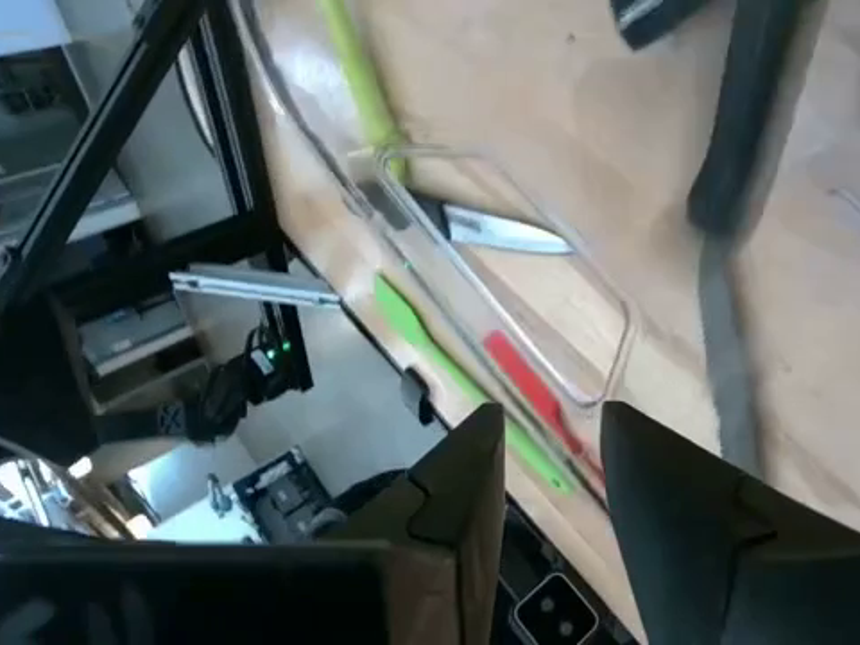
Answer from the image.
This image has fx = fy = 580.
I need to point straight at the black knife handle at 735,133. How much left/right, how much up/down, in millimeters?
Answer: 58 to the right, then 48 up
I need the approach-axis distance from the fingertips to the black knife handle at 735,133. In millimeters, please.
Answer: 77
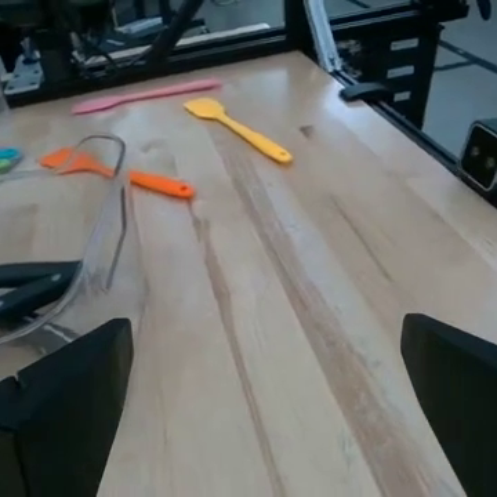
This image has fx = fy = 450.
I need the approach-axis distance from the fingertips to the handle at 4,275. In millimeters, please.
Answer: 188
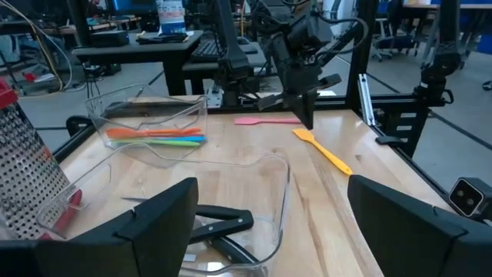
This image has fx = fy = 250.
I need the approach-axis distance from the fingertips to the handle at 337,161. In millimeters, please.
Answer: 347
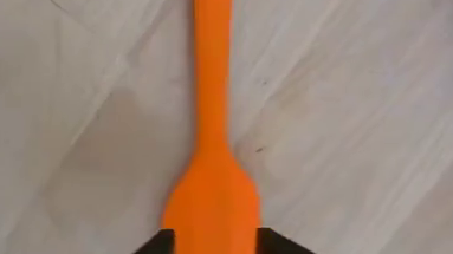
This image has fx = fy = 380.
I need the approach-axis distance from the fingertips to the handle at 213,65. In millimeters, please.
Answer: 32
